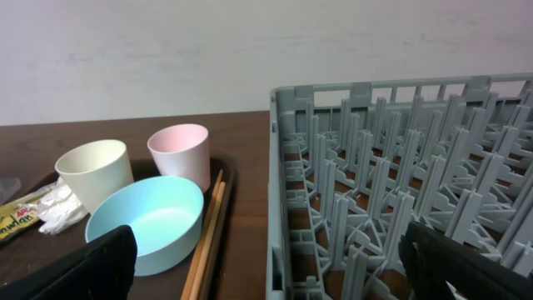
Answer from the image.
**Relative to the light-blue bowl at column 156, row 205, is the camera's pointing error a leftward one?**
No.

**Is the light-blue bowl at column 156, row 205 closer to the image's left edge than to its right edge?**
Yes.

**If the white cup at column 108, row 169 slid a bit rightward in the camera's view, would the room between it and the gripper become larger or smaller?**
Smaller.

